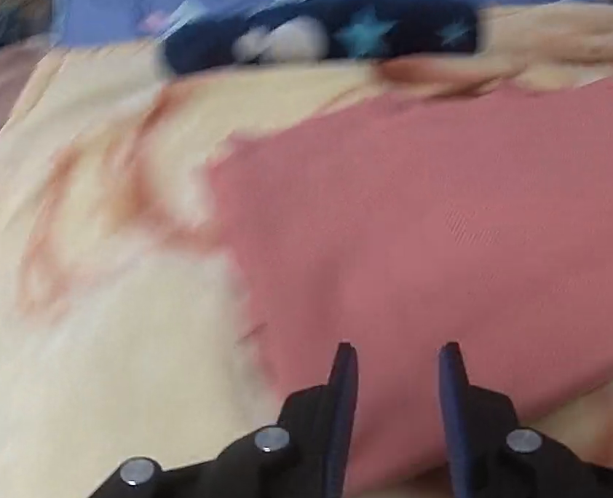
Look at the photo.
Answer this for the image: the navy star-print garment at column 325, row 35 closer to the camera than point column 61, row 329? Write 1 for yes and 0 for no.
0

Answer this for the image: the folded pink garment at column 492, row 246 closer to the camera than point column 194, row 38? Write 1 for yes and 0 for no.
1

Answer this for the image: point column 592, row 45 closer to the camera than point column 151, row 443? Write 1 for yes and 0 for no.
0

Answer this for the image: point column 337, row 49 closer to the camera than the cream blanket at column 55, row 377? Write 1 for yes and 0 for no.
0

